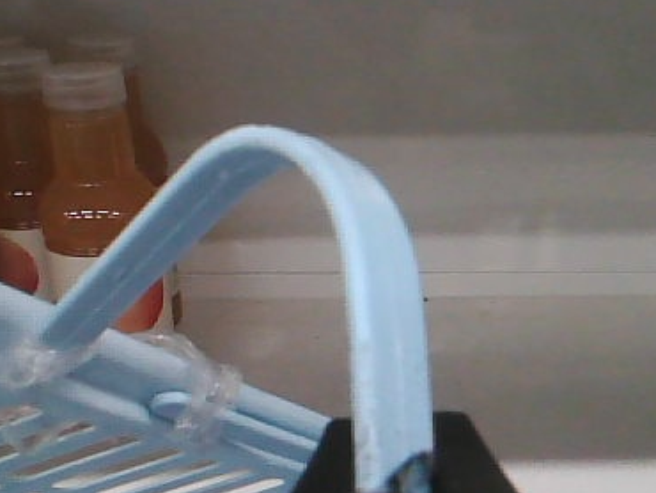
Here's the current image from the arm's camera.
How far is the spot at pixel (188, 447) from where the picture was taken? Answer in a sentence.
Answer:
Along the camera's viewing axis, the spot at pixel (188, 447) is 203 millimeters out.
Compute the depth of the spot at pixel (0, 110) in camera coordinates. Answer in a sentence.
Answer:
The distance from the camera to the spot at pixel (0, 110) is 481 millimeters.
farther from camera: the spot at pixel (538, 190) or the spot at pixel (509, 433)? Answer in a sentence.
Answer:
Between the spot at pixel (538, 190) and the spot at pixel (509, 433), the more distant from the lens is the spot at pixel (538, 190).
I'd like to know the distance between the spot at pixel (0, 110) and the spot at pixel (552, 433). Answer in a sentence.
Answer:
The straight-line distance between the spot at pixel (0, 110) and the spot at pixel (552, 433) is 348 millimeters.
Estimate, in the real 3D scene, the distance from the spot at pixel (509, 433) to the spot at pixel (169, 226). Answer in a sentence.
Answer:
Between the spot at pixel (509, 433) and the spot at pixel (169, 226), the distance is 384 millimeters.
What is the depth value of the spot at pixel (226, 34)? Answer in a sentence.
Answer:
The depth at the spot at pixel (226, 34) is 596 millimeters.
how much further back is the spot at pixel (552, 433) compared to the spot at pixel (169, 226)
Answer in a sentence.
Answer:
Behind the spot at pixel (169, 226), at a greater camera distance, sits the spot at pixel (552, 433), by 347 millimeters.
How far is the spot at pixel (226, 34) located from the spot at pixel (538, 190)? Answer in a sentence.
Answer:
Measured in 3D, the distance from the spot at pixel (226, 34) to the spot at pixel (538, 190) is 243 millimeters.
